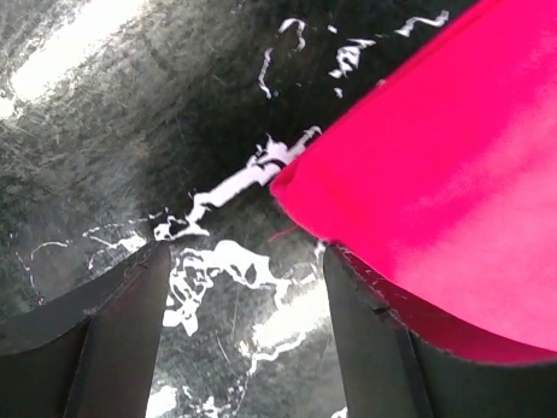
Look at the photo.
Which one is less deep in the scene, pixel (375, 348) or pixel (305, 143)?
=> pixel (375, 348)
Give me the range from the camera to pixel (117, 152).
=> 0.142 m
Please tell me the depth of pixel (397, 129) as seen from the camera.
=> 0.140 m
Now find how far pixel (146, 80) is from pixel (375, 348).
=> 0.095 m
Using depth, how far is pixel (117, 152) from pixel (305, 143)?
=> 0.058 m
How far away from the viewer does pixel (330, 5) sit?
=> 0.128 m
